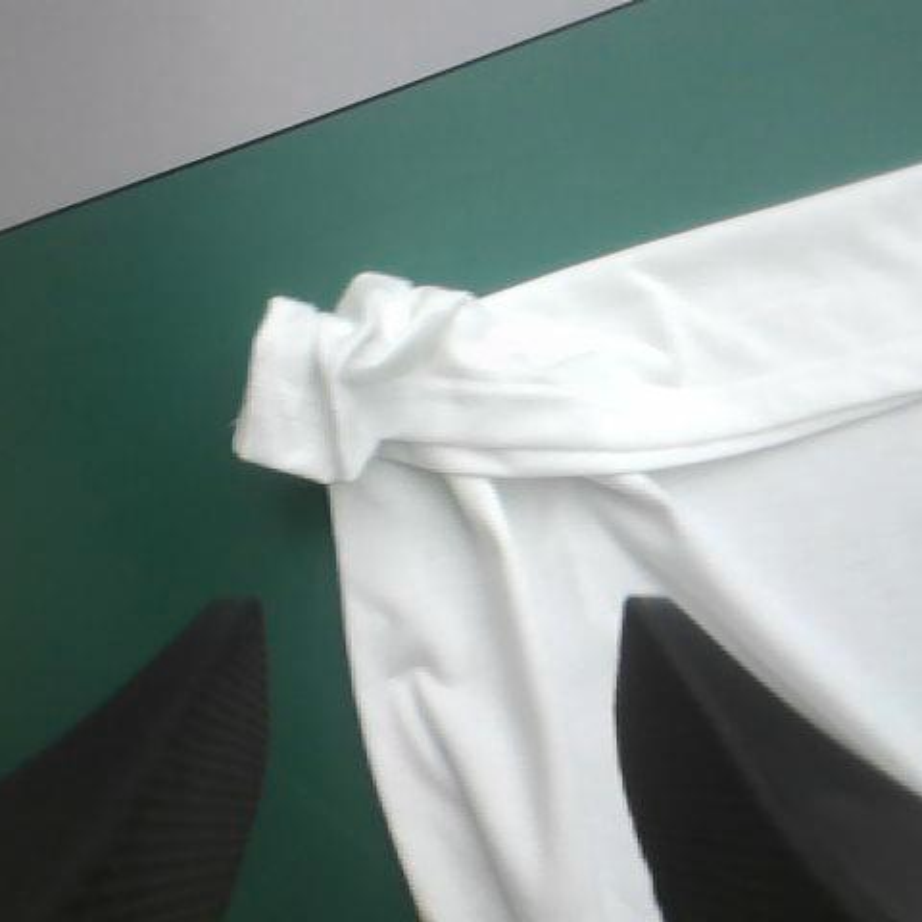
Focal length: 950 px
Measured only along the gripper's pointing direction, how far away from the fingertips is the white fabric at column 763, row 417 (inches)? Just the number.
8.6
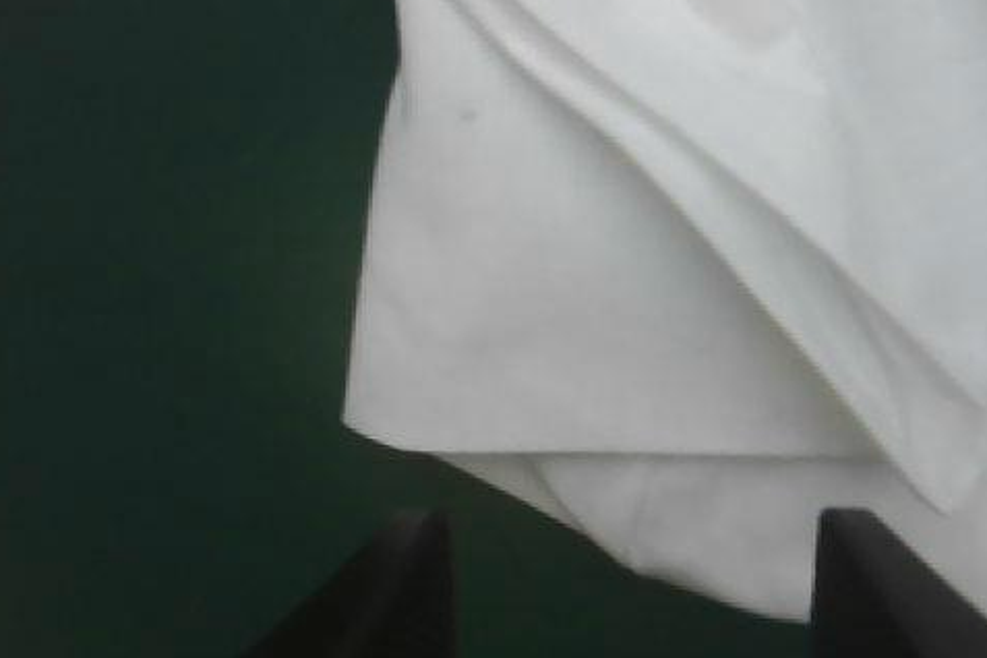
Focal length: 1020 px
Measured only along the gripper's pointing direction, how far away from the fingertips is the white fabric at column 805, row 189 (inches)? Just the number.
2.5
